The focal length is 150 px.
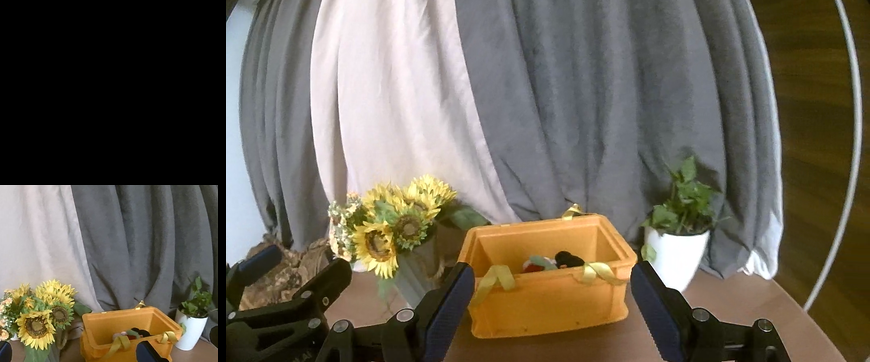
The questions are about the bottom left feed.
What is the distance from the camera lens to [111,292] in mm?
598

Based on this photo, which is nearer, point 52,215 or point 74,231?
point 52,215

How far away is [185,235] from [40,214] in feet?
1.791

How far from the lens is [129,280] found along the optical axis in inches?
21.57

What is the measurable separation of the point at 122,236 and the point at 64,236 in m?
0.187

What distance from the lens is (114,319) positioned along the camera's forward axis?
51.7 cm

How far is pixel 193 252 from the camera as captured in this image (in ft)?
1.802

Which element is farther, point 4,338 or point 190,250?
point 190,250

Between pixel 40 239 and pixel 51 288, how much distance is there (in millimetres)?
182

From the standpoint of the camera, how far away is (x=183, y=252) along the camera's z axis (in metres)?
0.582

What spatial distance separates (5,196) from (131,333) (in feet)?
1.990

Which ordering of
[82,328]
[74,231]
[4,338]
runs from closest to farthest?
[4,338]
[74,231]
[82,328]

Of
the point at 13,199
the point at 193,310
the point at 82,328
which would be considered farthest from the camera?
the point at 82,328

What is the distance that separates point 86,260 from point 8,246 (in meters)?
0.293

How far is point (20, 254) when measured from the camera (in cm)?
42.6

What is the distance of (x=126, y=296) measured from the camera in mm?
570

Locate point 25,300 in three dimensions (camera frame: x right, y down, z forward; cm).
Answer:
(-19.5, 6.0, 31.2)

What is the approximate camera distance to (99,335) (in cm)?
51.0

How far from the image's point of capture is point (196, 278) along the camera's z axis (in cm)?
56.3

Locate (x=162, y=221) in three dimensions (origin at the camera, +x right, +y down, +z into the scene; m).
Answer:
(0.199, -0.188, 0.499)

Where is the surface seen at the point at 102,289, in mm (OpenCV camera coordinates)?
(-28, 65, 615)

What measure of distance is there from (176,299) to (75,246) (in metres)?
0.512

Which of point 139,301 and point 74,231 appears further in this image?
point 139,301
